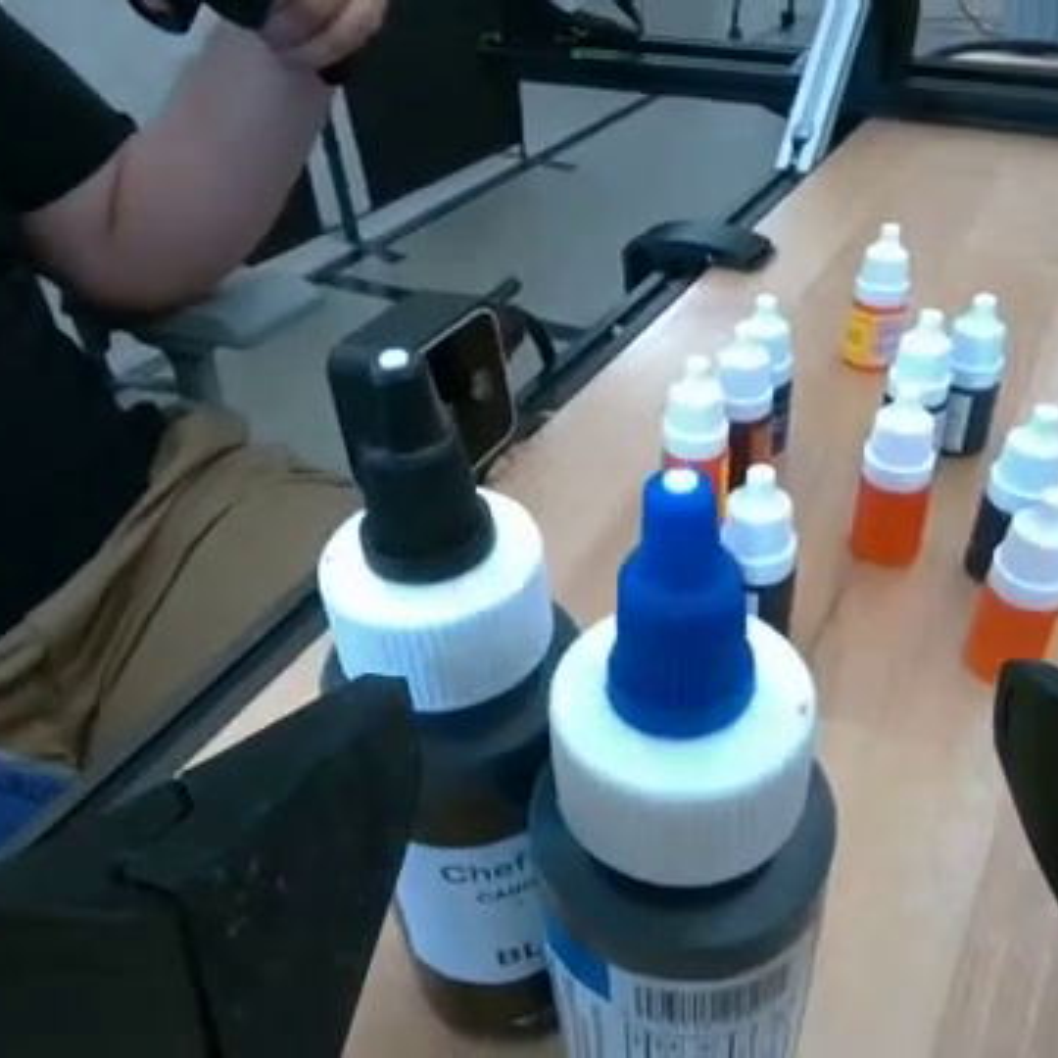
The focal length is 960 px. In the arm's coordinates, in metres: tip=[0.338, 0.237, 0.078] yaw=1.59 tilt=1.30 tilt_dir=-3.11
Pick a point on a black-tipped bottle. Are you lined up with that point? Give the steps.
Black-tipped bottle: pixel (451, 621)
Going straight down, the gripper lands at: (712, 1052)
Error right in the image ≈ -0.029 m
Error up in the image ≈ 0.003 m
Image right, in the arm's axes = (cos(yaw), sin(yaw)) = (cos(1.59), sin(1.59)) = (-0.019, 1.000)
Image up, in the arm's axes = (-sin(yaw), cos(yaw)) = (-1.000, -0.019)
Move = error right · image right + error up · image up = -0.029 · (-0.019, 1.000) + 0.003 · (-1.000, -0.019) = (-0.002, -0.029) m
Goal = tip + move = (0.338, 0.237) + (-0.002, -0.029) = (0.336, 0.208) m
Distance to move = √((-0.002)² + (-0.029)²) = 0.029 m
Lined up (within 0.02 m)? 0.029 ≥ 0.02, so no
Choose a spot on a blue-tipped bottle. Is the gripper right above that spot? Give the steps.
Blue-tipped bottle: pixel (686, 833)
Going straight down, the gripper lands at: (712, 1052)
Error right in the image ≈ -0.003 m
Error up in the image ≈ -0.022 m, ignoring height (the point only appears above the landing spot because of the viewpoint)
Image right, in the arm's axes = (cos(yaw), sin(yaw)) = (cos(1.59), sin(1.59)) = (-0.019, 1.000)
Image up, in the arm's axes = (-sin(yaw), cos(yaw)) = (-1.000, -0.019)
Move = error right · image right + error up · image up = -0.003 · (-0.019, 1.000) + (-0.022) · (-1.000, -0.019) = (0.022, -0.003) m
Goal = tip + move = (0.338, 0.237) + (0.022, -0.003) = (0.360, 0.234) m
Distance to move = √(0.022² + (-0.003)²) = 0.022 m
Lined up (within 0.02 m)? 0.022 ≥ 0.02, so no
